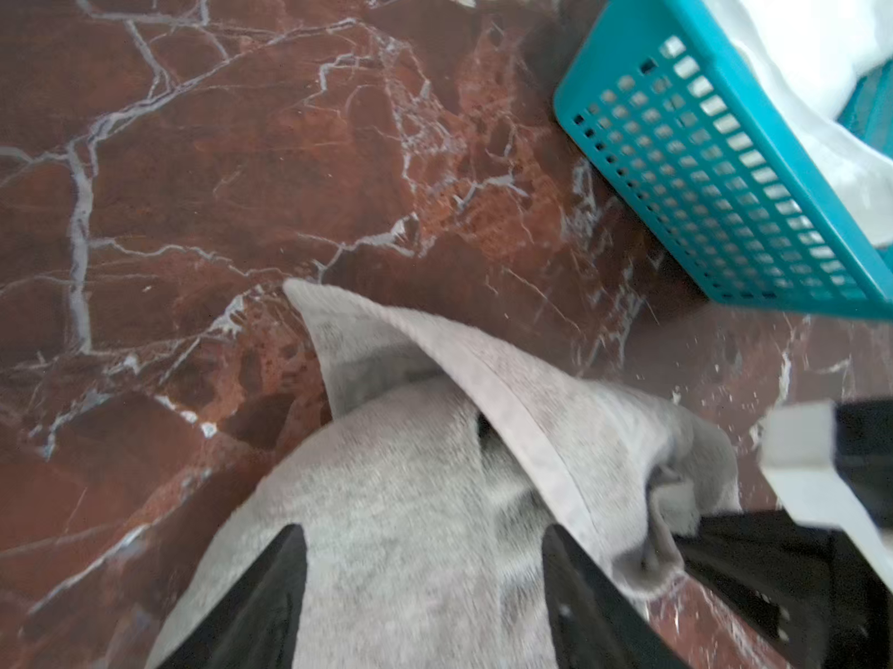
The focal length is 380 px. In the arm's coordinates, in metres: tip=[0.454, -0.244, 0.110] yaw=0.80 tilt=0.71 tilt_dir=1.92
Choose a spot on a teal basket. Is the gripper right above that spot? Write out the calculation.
Teal basket: pixel (663, 107)
Spot straight below the gripper: (375, 500)
Gap right in the picture ≈ 0.143 m
Gap up in the picture ≈ 0.173 m
Picture right, in the arm's axes = (cos(yaw), sin(yaw)) = (cos(0.80), sin(0.80)) = (0.697, 0.717)
Picture up, in the arm's axes = (-sin(yaw), cos(yaw)) = (-0.717, 0.697)
Move = gap right * picture right + gap up * picture up = 0.143 * (0.697, 0.717) + 0.173 * (-0.717, 0.697) = (-0.024, 0.223) m
Goal = tip + move = (0.454, -0.244) + (-0.024, 0.223) = (0.430, -0.021) m
Distance to move = sqrt((-0.024)^2 + 0.223^2) = 0.224 m
Lined up (within 0.02 m)? 0.224 >= 0.02, so no
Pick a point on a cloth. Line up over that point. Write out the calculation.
Cloth: pixel (469, 447)
Spot straight below the gripper: (375, 500)
Gap right in the picture ≈ 0.033 m
Gap up in the picture ≈ 0.017 m
Picture right, in the arm's axes = (cos(yaw), sin(yaw)) = (cos(0.80), sin(0.80)) = (0.697, 0.717)
Picture up, in the arm's axes = (-sin(yaw), cos(yaw)) = (-0.717, 0.697)
Move = gap right * picture right + gap up * picture up = 0.033 * (0.697, 0.717) + 0.017 * (-0.717, 0.697) = (0.011, 0.036) m
Goal = tip + move = (0.454, -0.244) + (0.011, 0.036) = (0.465, -0.208) m
Distance to move = sqrt(0.011^2 + 0.036^2) = 0.038 m
Already lined up (within 0.02 m)? 0.038 >= 0.02, so no
